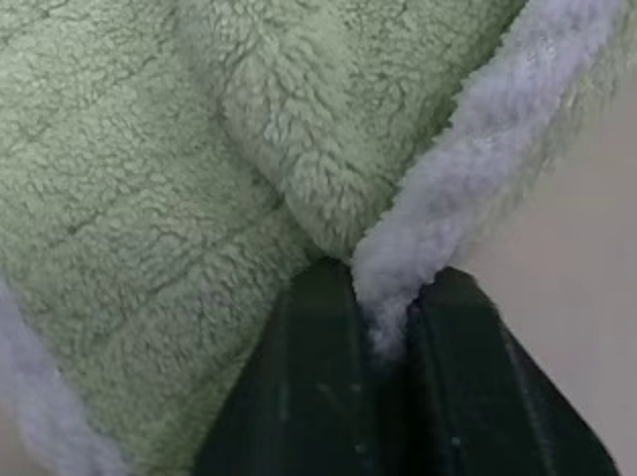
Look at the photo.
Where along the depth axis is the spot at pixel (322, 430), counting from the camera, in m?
0.064 meters
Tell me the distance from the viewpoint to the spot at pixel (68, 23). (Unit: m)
0.107 meters
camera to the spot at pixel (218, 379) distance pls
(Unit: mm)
94 millimeters
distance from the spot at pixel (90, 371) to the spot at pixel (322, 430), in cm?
4.5 centimeters
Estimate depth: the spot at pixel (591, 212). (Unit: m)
0.086 meters
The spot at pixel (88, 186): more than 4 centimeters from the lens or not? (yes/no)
Yes
